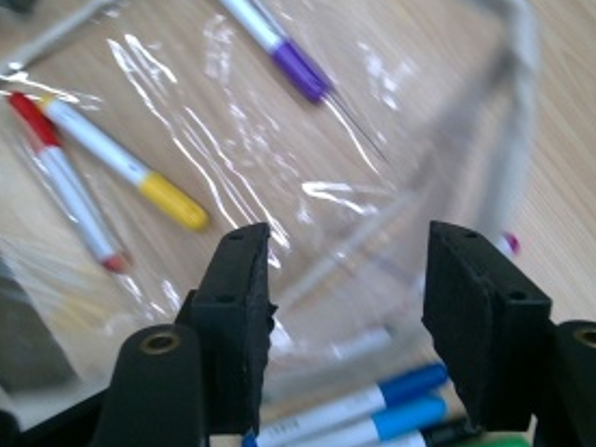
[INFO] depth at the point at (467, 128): 34 cm.
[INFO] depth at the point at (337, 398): 30 cm.
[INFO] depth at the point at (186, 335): 7 cm.
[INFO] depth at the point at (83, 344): 29 cm.
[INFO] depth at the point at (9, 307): 34 cm.
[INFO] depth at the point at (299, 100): 33 cm.
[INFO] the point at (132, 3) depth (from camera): 34 cm.
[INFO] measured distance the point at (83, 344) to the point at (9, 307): 9 cm.
